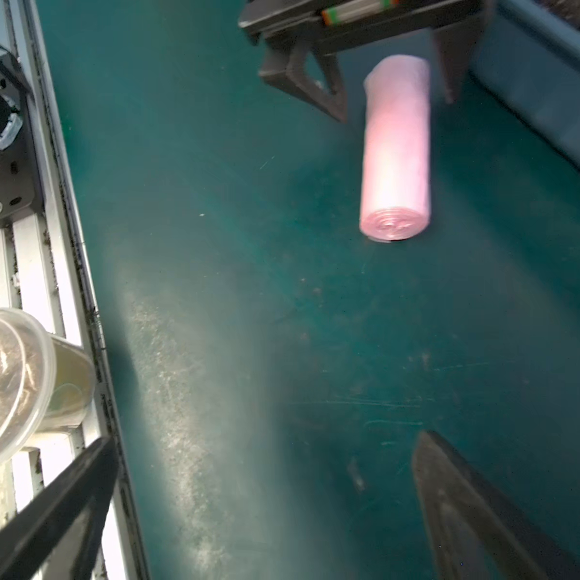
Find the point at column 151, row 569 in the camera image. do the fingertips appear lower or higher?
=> higher
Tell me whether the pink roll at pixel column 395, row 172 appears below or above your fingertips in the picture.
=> above
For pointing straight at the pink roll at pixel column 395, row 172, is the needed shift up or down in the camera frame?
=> up
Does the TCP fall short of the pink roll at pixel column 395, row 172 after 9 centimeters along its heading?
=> yep
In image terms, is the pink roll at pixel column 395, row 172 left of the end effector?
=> nope
